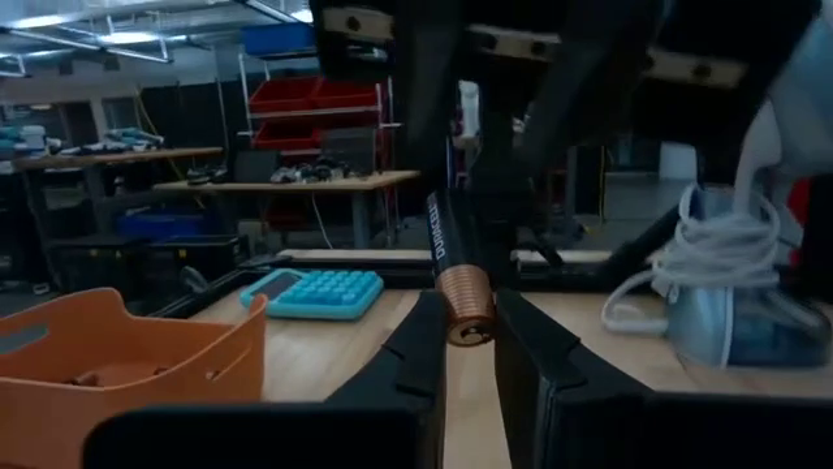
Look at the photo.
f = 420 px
Depth comparison between the orange bin at pixel (111, 362) and the blue calculator at pixel (333, 295): which is farther?
The blue calculator.
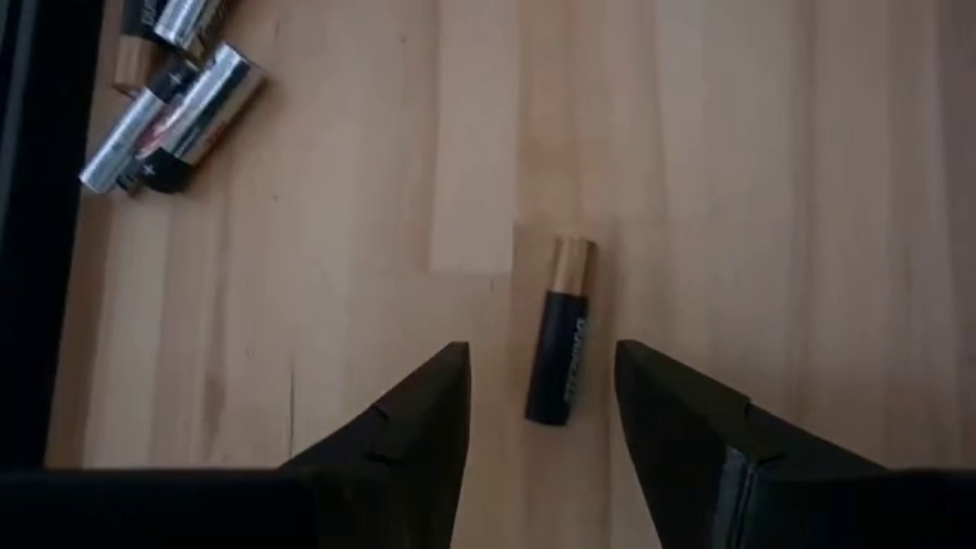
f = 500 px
Depth comparison between the black-and-copper cylindrical battery at pixel (568, 304) and the smaller battery at pixel (199, 29): which is farther?
The smaller battery.
